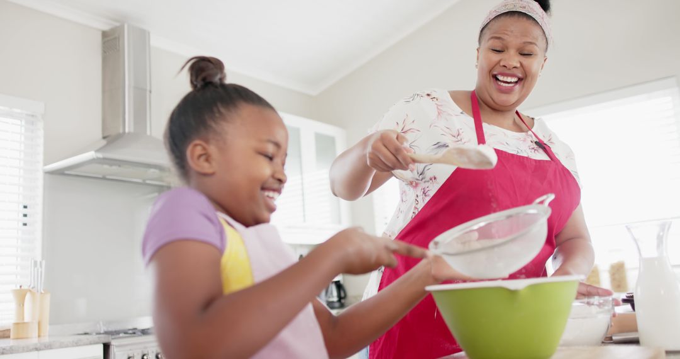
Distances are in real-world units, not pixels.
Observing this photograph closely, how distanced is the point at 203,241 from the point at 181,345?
12cm

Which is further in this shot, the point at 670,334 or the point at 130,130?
the point at 130,130

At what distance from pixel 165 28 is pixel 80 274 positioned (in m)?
1.61

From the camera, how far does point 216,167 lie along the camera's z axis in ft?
2.69

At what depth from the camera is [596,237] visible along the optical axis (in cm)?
357

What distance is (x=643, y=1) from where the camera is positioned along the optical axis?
3.53 m

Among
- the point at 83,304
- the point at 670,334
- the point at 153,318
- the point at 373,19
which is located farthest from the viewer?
the point at 373,19

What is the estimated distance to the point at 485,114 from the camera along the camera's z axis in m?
1.45

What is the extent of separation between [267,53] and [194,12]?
2.62ft

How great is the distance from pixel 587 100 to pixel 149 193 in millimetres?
2811

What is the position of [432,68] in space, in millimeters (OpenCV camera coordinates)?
(702, -846, 4438)

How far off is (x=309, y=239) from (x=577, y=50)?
7.36ft

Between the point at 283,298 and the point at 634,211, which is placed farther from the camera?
the point at 634,211

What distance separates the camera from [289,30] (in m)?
4.18

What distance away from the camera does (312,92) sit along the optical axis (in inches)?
203

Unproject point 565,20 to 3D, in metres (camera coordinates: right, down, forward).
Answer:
(1.48, -1.04, 3.82)

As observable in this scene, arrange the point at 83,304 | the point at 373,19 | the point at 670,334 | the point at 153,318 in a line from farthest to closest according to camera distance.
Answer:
the point at 373,19 → the point at 83,304 → the point at 670,334 → the point at 153,318

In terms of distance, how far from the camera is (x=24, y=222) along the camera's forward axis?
3.05 m

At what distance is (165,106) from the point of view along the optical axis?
12.4 feet

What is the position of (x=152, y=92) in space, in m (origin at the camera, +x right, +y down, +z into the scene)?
(-1.20, -0.56, 3.73)

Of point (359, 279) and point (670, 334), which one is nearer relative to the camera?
point (670, 334)

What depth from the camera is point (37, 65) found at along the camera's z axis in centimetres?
317

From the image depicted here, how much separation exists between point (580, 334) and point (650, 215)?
2.72 meters
